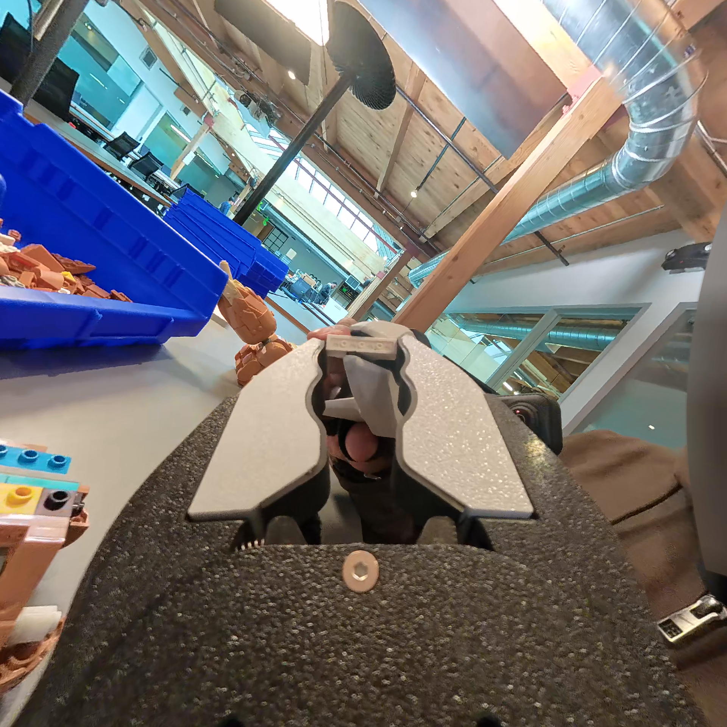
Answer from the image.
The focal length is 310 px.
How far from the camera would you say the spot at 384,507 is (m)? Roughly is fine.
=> 0.31 metres.
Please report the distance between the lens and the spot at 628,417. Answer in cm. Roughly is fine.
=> 182 centimetres.
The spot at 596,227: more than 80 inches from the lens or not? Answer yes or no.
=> Yes.
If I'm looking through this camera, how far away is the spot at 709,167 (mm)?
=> 1744 millimetres.
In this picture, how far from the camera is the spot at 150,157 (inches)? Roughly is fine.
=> 186 inches.
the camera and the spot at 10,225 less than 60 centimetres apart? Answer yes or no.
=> Yes.
